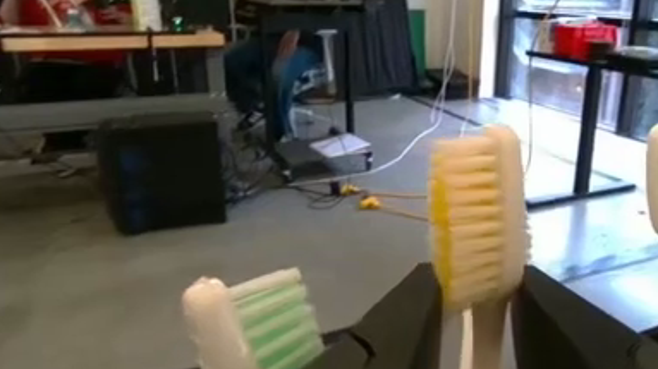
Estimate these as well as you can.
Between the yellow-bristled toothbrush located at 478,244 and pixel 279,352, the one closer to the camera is pixel 279,352.
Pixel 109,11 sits 9.4 ft from the camera.
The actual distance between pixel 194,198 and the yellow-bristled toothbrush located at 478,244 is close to 8.7 ft.
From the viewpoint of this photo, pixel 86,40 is 8.2 ft away.
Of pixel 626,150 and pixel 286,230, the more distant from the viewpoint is pixel 626,150.
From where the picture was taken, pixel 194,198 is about 8.8 ft away.
